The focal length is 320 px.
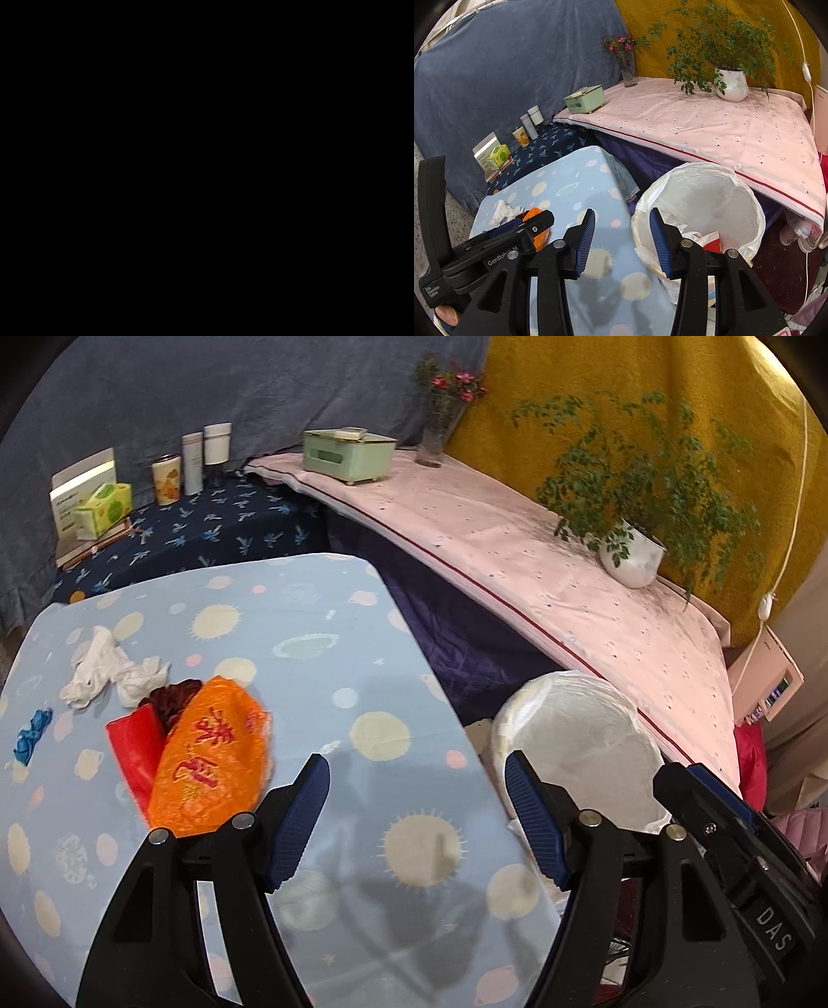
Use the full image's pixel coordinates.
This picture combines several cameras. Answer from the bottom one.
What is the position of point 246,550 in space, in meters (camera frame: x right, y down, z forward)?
(-0.394, -0.283, 0.635)

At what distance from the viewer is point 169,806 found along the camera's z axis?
0.502 ft

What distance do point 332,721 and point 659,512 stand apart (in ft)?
2.626

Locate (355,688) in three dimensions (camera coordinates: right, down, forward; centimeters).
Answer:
(-5.9, 1.7, 31.0)

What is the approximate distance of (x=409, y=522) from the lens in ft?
1.666

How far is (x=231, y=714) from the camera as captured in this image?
0.220 m

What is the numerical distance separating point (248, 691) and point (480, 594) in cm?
33.3

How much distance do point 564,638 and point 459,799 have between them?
0.264 m

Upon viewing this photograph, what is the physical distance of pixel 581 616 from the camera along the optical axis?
44.6 cm

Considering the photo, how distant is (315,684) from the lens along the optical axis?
11.90 inches

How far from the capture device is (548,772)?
462mm

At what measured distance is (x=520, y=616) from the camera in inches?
16.58

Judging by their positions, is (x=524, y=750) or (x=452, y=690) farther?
(x=452, y=690)

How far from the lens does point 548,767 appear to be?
46.2 cm

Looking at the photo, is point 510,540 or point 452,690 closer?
point 510,540

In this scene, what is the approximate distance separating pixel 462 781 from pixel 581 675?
0.209m

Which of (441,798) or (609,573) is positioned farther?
(609,573)
